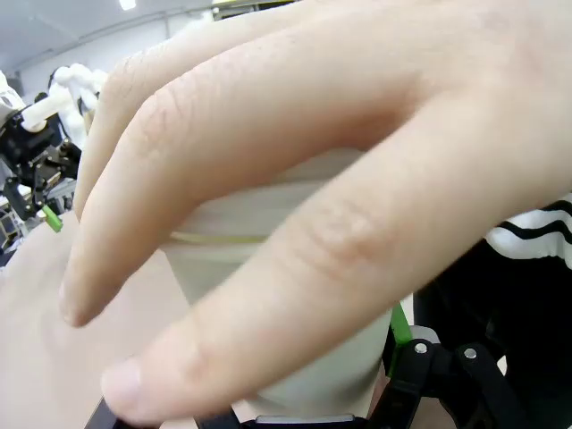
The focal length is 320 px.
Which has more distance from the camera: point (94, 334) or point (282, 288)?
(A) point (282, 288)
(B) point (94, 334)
(B)
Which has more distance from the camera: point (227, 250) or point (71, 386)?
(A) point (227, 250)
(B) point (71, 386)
(B)
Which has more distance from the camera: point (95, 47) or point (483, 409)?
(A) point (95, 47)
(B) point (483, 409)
(A)
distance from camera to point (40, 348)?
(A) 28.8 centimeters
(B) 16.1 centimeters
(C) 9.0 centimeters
(A)
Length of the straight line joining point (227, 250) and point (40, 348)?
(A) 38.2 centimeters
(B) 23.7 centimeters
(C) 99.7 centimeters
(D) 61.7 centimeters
(A)
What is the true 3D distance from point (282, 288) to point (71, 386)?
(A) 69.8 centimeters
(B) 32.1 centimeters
(B)
